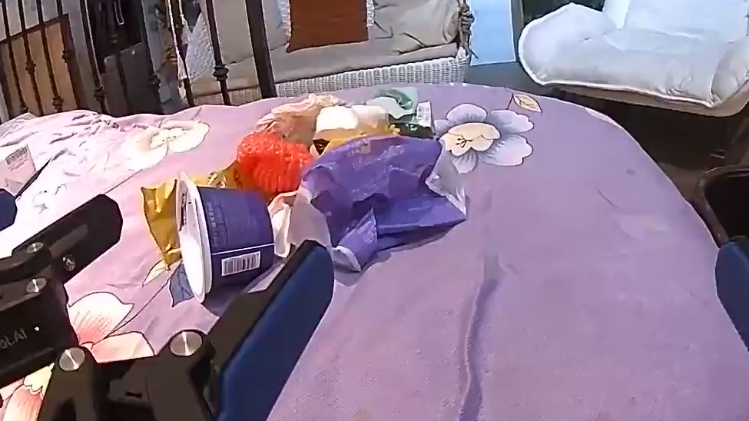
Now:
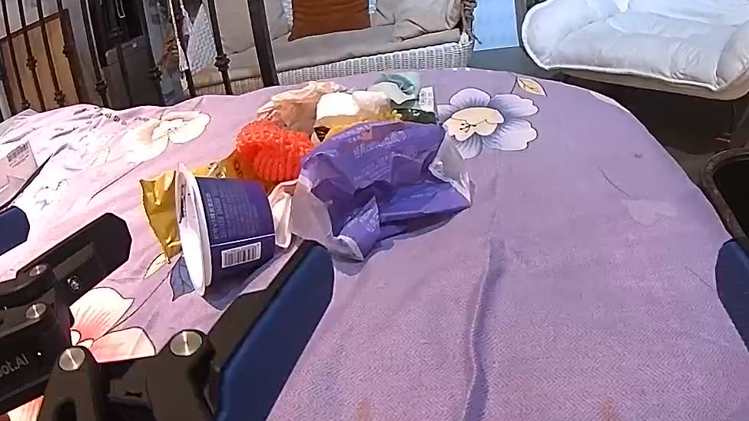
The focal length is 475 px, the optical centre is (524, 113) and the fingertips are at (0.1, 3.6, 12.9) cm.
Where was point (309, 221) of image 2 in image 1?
[307, 231]
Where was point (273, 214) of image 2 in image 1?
[272, 224]
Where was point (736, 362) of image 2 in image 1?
[722, 373]
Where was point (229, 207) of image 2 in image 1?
[229, 216]
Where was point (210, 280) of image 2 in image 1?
[210, 287]
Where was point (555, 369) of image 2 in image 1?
[547, 379]
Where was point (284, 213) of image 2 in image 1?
[283, 223]
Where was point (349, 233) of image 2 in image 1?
[347, 245]
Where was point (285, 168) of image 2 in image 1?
[284, 179]
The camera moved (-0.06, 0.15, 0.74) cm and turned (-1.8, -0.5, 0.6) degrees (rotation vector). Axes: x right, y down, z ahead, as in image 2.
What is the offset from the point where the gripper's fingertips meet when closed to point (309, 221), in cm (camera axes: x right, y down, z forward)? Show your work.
Same point in image 1: (307, 231)
Lens distortion: too large to triangulate
Depth ≈ 28.1 cm
Right of the camera ≈ -14.1 cm
Down from the camera ≈ 7.0 cm
Offset = (right, down, depth) - fingertips = (-14.1, 7.0, 28.1) - (0.1, 3.6, 12.9) = (-14.2, 3.4, 15.2) cm
Between the fingers? no
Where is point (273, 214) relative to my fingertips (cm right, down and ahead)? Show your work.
Same point in image 1: (272, 224)
Lens distortion: too large to triangulate
Depth ≈ 30.8 cm
Right of the camera ≈ -18.5 cm
Down from the camera ≈ 7.4 cm
Offset = (right, down, depth) - fingertips = (-18.5, 7.4, 30.8) - (0.1, 3.6, 12.9) = (-18.6, 3.8, 17.9) cm
Between the fingers? no
